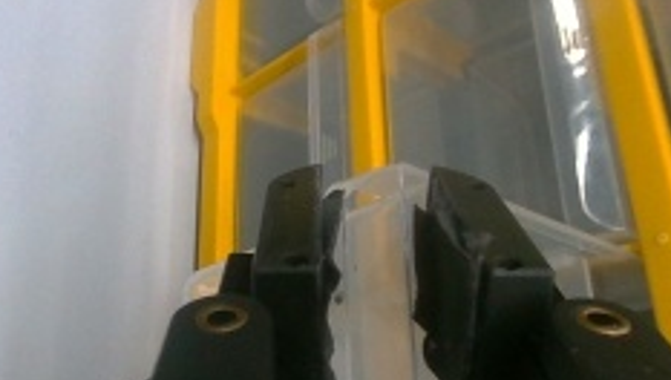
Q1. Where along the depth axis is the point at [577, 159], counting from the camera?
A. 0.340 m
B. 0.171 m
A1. B

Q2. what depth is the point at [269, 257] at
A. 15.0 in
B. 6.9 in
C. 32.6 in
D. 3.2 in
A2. D

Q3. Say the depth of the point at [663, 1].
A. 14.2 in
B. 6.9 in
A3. B

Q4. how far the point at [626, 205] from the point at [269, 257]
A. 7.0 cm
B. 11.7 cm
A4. B

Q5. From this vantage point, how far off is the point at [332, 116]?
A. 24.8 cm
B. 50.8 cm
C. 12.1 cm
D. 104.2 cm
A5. A

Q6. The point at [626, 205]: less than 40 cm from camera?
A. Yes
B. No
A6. A

